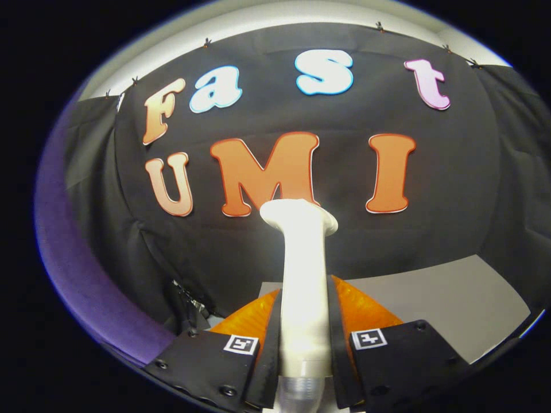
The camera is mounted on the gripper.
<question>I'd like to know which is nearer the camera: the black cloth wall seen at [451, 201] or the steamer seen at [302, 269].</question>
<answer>steamer</answer>
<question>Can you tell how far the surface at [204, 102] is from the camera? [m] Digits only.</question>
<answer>0.605</answer>
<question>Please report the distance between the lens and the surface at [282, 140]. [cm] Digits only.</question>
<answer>59.1</answer>
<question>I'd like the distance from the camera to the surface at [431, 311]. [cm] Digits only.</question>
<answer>18.5</answer>
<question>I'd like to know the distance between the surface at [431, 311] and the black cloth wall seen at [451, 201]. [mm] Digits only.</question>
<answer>576</answer>
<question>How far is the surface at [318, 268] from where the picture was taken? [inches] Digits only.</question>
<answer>4.9</answer>
